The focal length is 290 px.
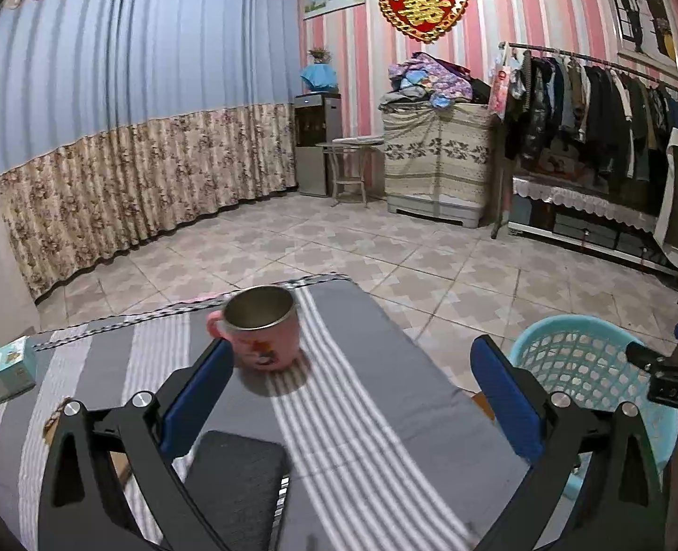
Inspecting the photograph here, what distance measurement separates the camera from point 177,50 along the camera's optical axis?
1.518m

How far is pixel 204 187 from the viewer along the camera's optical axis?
2.269m

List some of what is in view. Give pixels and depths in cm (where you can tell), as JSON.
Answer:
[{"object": "dark case", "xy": [238, 490], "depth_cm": 15.9}, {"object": "pink mug", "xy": [262, 331], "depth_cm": 24.7}, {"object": "small box", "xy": [11, 373]}, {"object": "striped desk", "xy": [351, 429], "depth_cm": 22.5}]

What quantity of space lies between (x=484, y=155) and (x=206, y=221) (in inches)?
88.72

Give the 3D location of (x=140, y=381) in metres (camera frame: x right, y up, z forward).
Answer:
(-0.230, -0.126, 0.262)

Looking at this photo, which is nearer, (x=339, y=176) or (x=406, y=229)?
(x=406, y=229)

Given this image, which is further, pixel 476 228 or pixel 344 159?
pixel 344 159

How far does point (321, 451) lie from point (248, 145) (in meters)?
2.724

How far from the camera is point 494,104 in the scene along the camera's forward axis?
1344 millimetres

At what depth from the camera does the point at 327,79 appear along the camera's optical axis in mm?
2294

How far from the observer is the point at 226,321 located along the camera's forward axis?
0.259m

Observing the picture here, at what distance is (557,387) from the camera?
31.4 cm

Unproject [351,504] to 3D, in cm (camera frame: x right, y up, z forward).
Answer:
(0.7, -16.9, 16.3)

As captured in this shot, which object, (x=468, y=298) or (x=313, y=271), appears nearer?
(x=468, y=298)

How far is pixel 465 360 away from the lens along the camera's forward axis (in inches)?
34.36

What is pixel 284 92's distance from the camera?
246.6 cm

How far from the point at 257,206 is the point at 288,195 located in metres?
0.391

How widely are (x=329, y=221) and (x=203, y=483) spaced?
204.8cm
